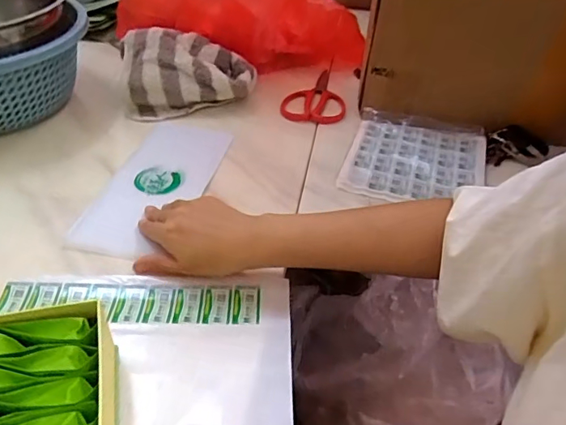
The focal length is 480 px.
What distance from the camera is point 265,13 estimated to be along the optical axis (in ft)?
2.626

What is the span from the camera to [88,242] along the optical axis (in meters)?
0.499

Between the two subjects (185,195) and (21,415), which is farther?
(185,195)

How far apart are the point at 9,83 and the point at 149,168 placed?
0.194 m

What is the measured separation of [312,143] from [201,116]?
17.6cm

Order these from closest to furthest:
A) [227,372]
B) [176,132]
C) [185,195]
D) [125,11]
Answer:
[227,372] < [185,195] < [176,132] < [125,11]

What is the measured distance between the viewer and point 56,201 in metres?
0.552

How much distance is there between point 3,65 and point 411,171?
0.508 metres

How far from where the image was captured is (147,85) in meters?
0.684

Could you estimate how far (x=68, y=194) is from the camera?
56.2 centimetres

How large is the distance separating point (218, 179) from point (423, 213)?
26.7 cm

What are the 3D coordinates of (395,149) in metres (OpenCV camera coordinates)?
(0.152, -0.085, 0.655)

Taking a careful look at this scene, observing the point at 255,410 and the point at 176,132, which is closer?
the point at 255,410

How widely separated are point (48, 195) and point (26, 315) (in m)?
0.238

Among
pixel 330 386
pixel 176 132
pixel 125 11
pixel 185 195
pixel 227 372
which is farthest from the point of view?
pixel 330 386

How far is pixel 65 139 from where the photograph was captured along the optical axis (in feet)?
2.124

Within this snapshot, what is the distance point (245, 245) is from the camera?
442 millimetres

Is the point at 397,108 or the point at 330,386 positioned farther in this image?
the point at 330,386

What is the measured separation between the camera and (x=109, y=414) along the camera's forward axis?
373mm

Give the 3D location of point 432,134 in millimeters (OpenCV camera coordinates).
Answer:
(211, -110, 682)

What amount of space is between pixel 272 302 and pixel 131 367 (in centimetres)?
13.8

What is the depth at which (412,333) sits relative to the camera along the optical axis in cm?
87.7

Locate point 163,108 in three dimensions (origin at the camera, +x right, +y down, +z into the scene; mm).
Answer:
(-175, -152, 707)
